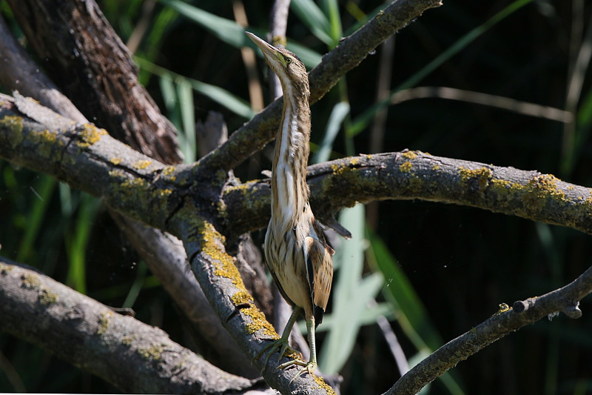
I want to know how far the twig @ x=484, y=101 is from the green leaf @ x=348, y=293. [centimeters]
40.4 centimeters

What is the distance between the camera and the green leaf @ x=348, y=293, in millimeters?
1188 millimeters

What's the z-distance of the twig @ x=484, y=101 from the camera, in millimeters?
1420 millimeters

